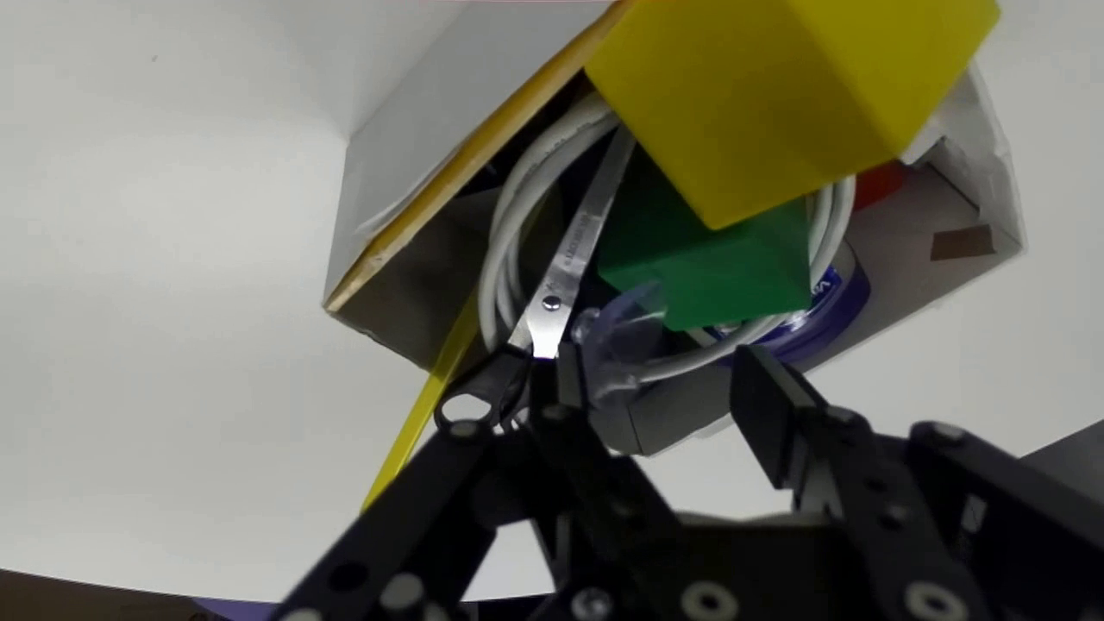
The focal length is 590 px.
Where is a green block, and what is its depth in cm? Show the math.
Pixel: (724, 268)
Opposite edges: (600, 239), (810, 276)
Apparent size = sqrt((810 - 600)^2 + (276 - 239)^2) = 213 px
Real size ≈ 6.6 cm
Depth = focal length * real size / apparent size = 590 * 6.6 / 213 = 18.3 cm
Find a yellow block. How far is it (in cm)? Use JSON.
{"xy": [759, 103], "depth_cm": 10.7}
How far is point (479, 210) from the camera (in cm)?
27.6
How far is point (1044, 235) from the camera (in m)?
0.36
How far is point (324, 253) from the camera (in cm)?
29.2
